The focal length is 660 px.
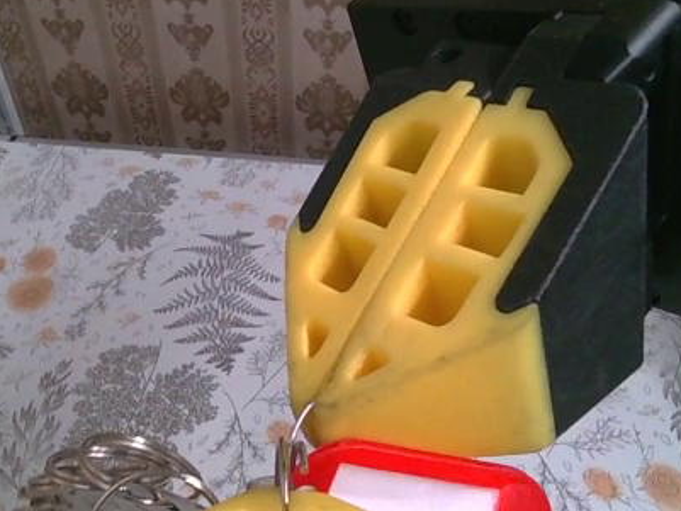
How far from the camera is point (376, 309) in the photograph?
107mm

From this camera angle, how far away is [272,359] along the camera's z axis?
0.485 metres

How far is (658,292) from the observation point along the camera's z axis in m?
0.147

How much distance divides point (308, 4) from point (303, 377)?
0.588 meters

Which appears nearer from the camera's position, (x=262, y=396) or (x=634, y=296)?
(x=634, y=296)

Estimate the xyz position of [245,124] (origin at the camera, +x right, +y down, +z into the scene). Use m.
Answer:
(-0.107, -0.145, 0.737)

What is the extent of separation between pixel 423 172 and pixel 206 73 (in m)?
0.632

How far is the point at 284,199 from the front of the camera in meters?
0.626

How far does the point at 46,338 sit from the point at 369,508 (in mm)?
452

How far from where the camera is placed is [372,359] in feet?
0.344

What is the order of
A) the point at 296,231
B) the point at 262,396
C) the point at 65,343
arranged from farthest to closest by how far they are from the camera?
the point at 65,343
the point at 262,396
the point at 296,231

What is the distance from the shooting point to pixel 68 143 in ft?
2.266

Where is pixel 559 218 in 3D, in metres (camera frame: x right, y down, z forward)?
(0.031, -0.005, 0.099)

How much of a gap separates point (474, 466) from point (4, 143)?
28.14 inches

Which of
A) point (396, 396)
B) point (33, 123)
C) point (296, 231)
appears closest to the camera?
point (396, 396)

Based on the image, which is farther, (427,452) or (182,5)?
(182,5)

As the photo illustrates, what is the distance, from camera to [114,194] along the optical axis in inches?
24.67

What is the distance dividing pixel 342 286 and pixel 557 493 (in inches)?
13.79

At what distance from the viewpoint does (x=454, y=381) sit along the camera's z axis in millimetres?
100

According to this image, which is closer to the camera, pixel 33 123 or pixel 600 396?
pixel 600 396

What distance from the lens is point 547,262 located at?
0.317 feet

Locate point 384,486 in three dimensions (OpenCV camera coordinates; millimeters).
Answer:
(7, 37, 106)

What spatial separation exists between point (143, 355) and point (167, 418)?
0.202 feet
